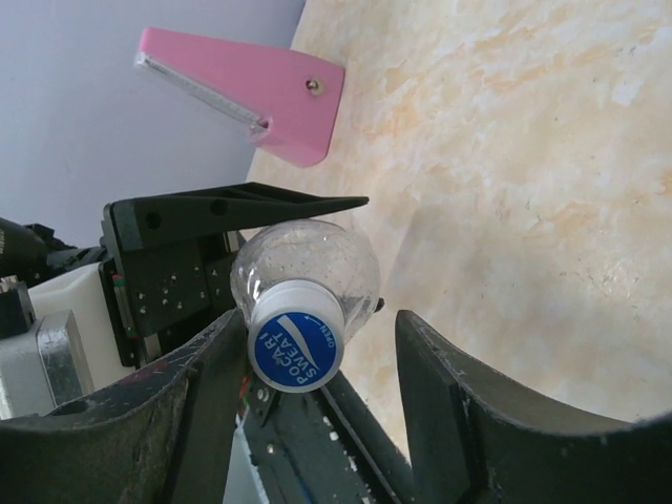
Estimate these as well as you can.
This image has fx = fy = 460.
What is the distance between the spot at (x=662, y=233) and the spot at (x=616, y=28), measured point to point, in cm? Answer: 11 cm.
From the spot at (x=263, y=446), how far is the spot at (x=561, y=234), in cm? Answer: 35 cm.
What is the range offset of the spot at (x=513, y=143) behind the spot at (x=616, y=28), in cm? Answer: 4 cm.
